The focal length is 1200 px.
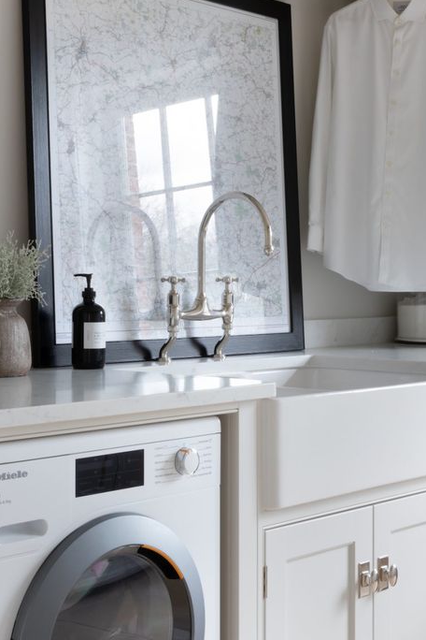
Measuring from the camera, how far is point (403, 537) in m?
2.85

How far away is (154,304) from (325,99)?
90 centimetres

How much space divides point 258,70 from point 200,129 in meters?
0.31

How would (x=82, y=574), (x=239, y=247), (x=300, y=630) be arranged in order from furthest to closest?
(x=239, y=247), (x=300, y=630), (x=82, y=574)

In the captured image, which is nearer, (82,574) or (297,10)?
(82,574)

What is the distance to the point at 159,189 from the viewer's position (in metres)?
3.01

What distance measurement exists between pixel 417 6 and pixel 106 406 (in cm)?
182

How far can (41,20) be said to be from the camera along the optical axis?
8.97 ft

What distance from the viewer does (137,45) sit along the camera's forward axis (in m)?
2.96

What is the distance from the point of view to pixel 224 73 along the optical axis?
3.21m

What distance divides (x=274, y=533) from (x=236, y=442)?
0.23 m

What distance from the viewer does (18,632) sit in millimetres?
1992

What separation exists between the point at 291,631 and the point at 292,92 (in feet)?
5.15

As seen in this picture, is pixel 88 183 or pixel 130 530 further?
pixel 88 183

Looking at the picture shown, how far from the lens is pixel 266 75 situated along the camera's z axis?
3340mm

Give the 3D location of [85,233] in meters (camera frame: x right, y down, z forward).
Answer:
(-0.30, -0.20, 2.83)

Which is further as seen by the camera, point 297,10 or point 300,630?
point 297,10

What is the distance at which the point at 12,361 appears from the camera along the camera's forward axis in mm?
2443

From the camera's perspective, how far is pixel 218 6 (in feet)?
10.4

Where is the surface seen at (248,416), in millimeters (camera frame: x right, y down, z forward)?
(73, 194, 2426)

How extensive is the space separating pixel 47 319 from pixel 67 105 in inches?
19.8

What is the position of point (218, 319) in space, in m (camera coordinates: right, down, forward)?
(0.01, 0.00, 3.17)

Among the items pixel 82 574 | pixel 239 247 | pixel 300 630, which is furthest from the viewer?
pixel 239 247
